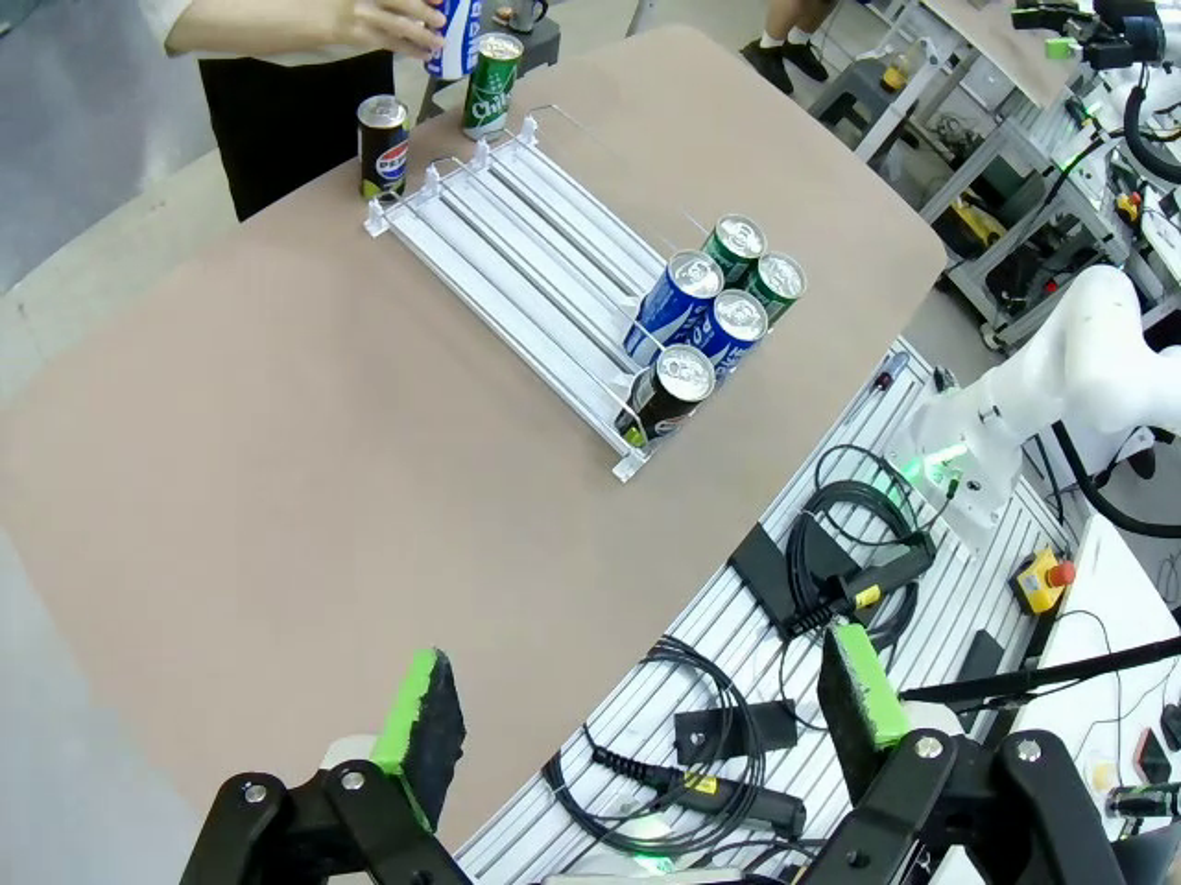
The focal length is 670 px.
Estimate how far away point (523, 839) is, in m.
0.61
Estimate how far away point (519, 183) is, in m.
0.72
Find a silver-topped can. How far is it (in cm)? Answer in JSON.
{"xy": [735, 244], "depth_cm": 58.2}
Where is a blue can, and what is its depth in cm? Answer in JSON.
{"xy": [691, 281], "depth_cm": 55.3}
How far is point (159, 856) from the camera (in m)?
1.01
